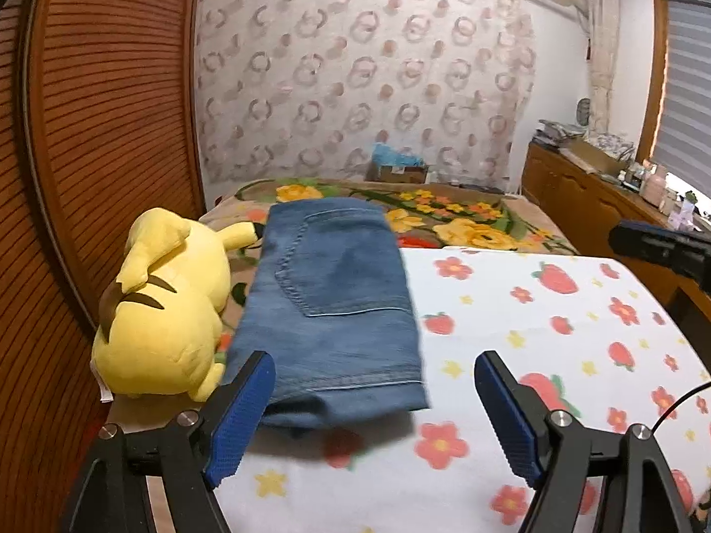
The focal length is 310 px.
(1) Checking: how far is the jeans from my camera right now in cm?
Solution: 27.4 centimeters
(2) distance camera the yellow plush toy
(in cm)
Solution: 38.6 centimeters
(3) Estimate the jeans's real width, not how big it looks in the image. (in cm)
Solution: 16.1 centimeters
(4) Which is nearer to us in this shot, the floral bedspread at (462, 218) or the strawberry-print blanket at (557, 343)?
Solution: the strawberry-print blanket
